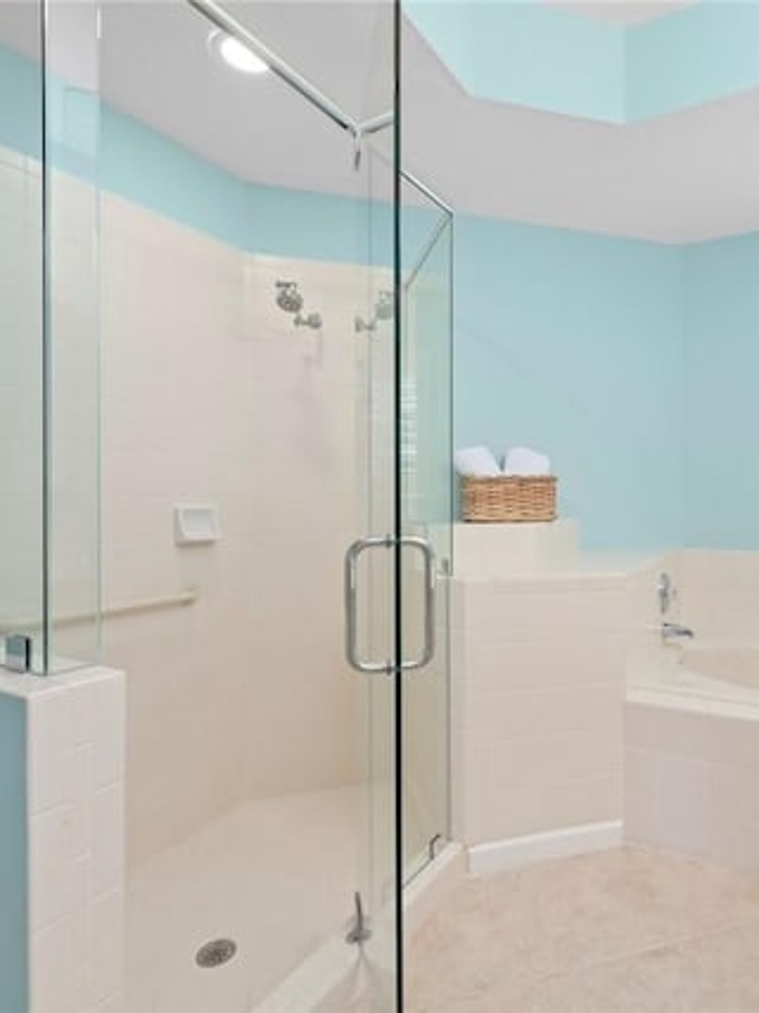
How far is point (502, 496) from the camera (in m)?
2.451
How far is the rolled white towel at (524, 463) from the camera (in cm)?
258.2
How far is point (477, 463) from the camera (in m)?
2.520
